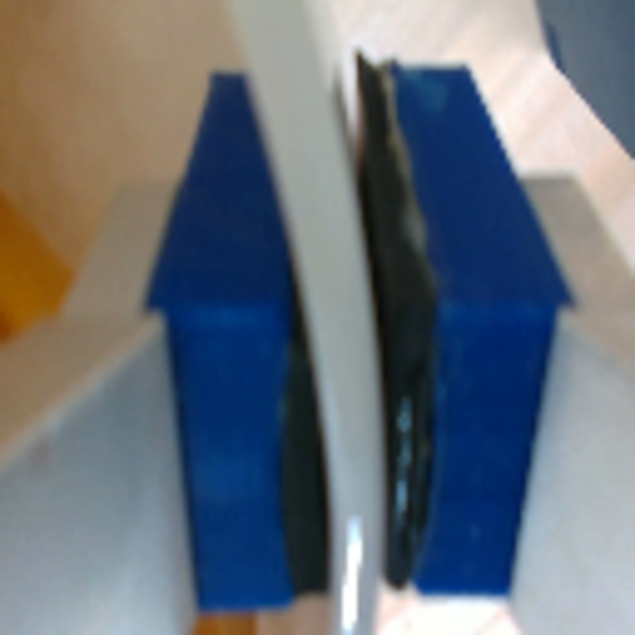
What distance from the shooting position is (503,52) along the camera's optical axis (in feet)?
1.070

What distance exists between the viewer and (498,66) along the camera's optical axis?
329 millimetres

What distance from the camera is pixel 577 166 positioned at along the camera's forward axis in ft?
1.160

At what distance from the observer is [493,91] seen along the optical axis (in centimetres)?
33.4

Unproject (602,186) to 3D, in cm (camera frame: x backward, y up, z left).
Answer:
(-36.0, 5.7, -16.5)

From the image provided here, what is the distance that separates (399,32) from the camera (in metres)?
0.319

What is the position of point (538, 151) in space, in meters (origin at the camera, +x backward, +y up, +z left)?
(-0.348, 0.070, -0.124)

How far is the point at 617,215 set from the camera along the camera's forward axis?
368 millimetres

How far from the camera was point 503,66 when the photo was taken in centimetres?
32.9

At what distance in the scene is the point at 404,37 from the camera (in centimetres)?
32.0

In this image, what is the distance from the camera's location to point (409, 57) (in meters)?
0.324
